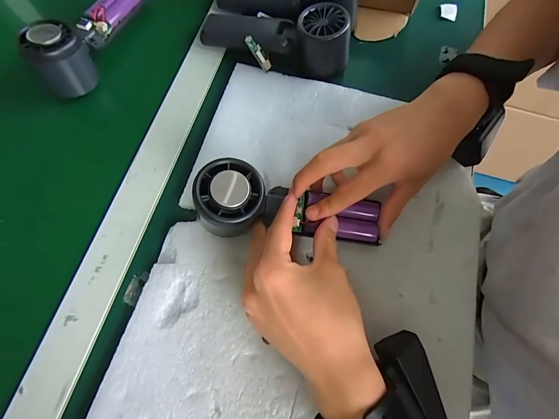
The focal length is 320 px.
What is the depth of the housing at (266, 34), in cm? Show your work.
Edges: (201, 30), (349, 43)
Actual size ≈ 16.1 cm
Apparent size = √((349 - 201)² + (43 - 30)²) = 149 px
Depth = focal length · actual size / apparent size = 320 · 16.1 / 149 = 34.6 cm
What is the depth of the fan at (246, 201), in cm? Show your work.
Edges: (192, 195), (381, 206)
Actual size ≈ 16.1 cm
Apparent size = √((381 - 192)² + (206 - 195)²) = 189 px
Depth = focal length · actual size / apparent size = 320 · 16.1 / 189 = 27.3 cm
